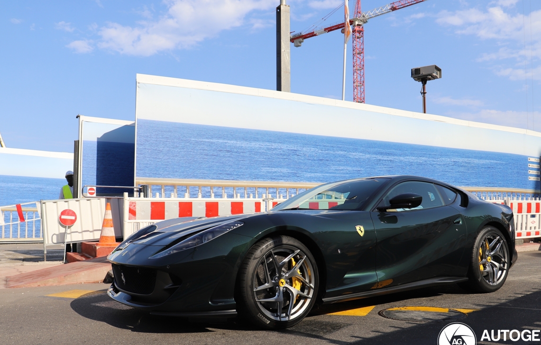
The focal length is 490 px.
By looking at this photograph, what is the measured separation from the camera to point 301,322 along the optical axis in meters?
3.69

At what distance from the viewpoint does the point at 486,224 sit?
16.2 ft

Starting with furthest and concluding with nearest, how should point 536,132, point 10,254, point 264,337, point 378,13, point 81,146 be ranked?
point 378,13 > point 536,132 > point 81,146 > point 10,254 > point 264,337

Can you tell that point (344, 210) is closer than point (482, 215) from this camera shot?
Yes

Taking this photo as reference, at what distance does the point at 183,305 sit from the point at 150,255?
432 millimetres

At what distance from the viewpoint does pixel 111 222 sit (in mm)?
8080

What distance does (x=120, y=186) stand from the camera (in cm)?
1733

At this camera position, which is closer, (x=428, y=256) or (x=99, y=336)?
(x=99, y=336)

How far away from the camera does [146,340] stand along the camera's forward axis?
3.21 meters

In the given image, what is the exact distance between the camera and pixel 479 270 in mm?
4696

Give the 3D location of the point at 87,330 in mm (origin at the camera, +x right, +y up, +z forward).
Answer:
(-1297, -1125, 3523)

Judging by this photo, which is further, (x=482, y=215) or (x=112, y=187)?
(x=112, y=187)

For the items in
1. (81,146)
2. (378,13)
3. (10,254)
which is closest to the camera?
(10,254)

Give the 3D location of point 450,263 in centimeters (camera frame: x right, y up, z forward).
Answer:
(165, -84, 447)

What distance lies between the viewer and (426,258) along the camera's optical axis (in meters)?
4.24

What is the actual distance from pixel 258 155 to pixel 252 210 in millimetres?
10251

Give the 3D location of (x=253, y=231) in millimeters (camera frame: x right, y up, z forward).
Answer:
(-115, -407, 3414)

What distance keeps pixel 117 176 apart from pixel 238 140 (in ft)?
14.5

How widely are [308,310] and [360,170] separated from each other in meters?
17.9

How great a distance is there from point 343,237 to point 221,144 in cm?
1419

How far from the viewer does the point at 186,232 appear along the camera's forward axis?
140 inches

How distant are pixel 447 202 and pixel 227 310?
2555 millimetres

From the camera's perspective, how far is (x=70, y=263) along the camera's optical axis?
23.8 ft
